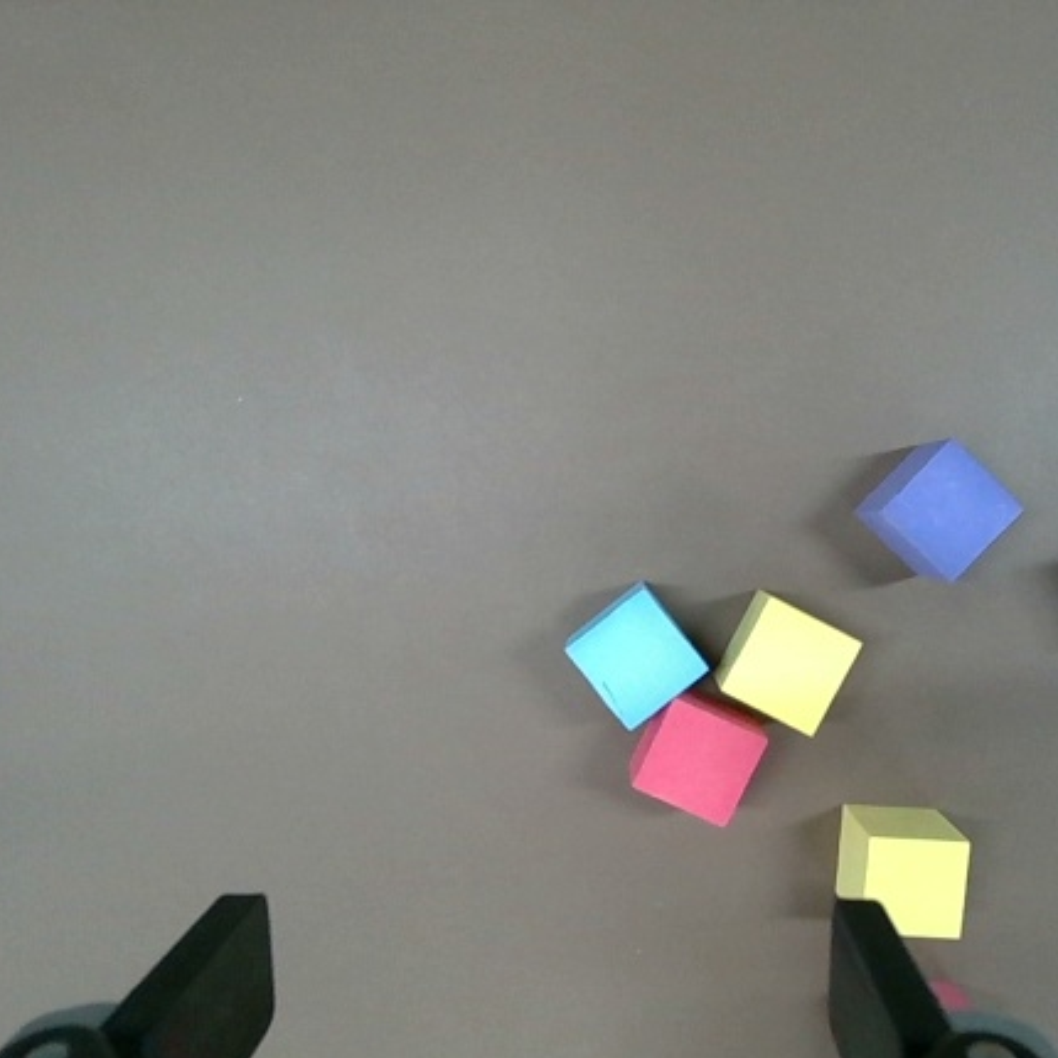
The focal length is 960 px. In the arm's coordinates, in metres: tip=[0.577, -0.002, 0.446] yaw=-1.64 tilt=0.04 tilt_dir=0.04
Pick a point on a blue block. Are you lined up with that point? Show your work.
Blue block: pixel (633, 650)
Where the gripper would land: (597, 676)
Gap right in the image ≈ 0.021 m
Gap up in the image ≈ 0.014 m
Image right, in the arm's axes = (cos(yaw), sin(yaw)) = (cos(-1.64), sin(-1.64)) = (-0.069, -0.998)
Image up, in the arm's axes = (-sin(yaw), cos(yaw)) = (0.998, -0.069)
Move = gap right × image right + gap up × image up = 0.021 × (-0.069, -0.998) + 0.014 × (0.998, -0.069) = (0.013, -0.022) m
Goal = tip + move = (0.577, -0.002) + (0.013, -0.022) = (0.590, -0.024) m
Length of the move = √(0.013² + (-0.022)²) = 0.026 m
Lined up (within 0.02 m)? 0.026 ≥ 0.02, so no
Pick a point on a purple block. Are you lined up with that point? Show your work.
Purple block: pixel (938, 510)
Where the gripper would land: (597, 676)
Gap right in the image ≈ 0.197 m
Gap up in the image ≈ 0.093 m
Image right, in the arm's axes = (cos(yaw), sin(yaw)) = (cos(-1.64), sin(-1.64)) = (-0.069, -0.998)
Image up, in the arm's axes = (-sin(yaw), cos(yaw)) = (0.998, -0.069)
Move = gap right × image right + gap up × image up = 0.197 × (-0.069, -0.998) + 0.093 × (0.998, -0.069) = (0.079, -0.203) m
Goal = tip + move = (0.577, -0.002) + (0.079, -0.203) = (0.656, -0.205) m
Length of the move = √(0.079² + (-0.203)²) = 0.218 m
Lined up (within 0.02 m)? 0.218 ≥ 0.02, so no
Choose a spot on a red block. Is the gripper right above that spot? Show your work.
Red block: pixel (697, 751)
Where the gripper would land: (597, 676)
Gap right in the image ≈ 0.057 m
Gap up in the image ≈ -0.045 m
Image right, in the arm's axes = (cos(yaw), sin(yaw)) = (cos(-1.64), sin(-1.64)) = (-0.069, -0.998)
Image up, in the arm's axes = (-sin(yaw), cos(yaw)) = (0.998, -0.069)
Move = gap right × image right + gap up × image up = 0.057 × (-0.069, -0.998) + (-0.045) × (0.998, -0.069) = (-0.049, -0.054) m
Goal = tip + move = (0.577, -0.002) + (-0.049, -0.054) = (0.528, -0.056) m
Length of the move = √((-0.049)² + (-0.054)²) = 0.073 m
Lined up (within 0.02 m)? 0.073 ≥ 0.02, so no
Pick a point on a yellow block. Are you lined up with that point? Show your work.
Yellow block: pixel (786, 663)
Where the gripper would land: (597, 676)
Gap right in the image ≈ 0.109 m
Gap up in the image ≈ 0.007 m
Image right, in the arm's axes = (cos(yaw), sin(yaw)) = (cos(-1.64), sin(-1.64)) = (-0.069, -0.998)
Image up, in the arm's axes = (-sin(yaw), cos(yaw)) = (0.998, -0.069)
Move = gap right × image right + gap up × image up = 0.109 × (-0.069, -0.998) + 0.007 × (0.998, -0.069) = (-0.001, -0.109) m
Goal = tip + move = (0.577, -0.002) + (-0.001, -0.109) = (0.576, -0.111) m
Length of the move = √((-0.001)² + (-0.109)²) = 0.109 m
Lined up (within 0.02 m)? 0.109 ≥ 0.02, so no
